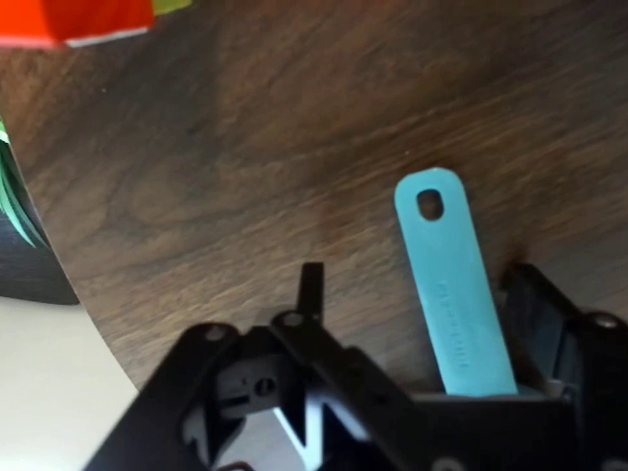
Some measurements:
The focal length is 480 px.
> Estimate the real-world distance between the spot at pixel (442,46) and the brown table at (218,197).
About 9.0 cm
> Distance from camera: which is greater, the spot at pixel (422,424) or the spot at pixel (136,99)?
The spot at pixel (136,99)
> What's the additional depth of the brown table at (218,197) compared with the spot at pixel (442,46)?
About 3.7 cm
> i need the depth for the blue ladle at (457,288)
About 15.6 cm
> Looking at this photo, what's the depth of the spot at pixel (354,21)?
About 13.7 cm
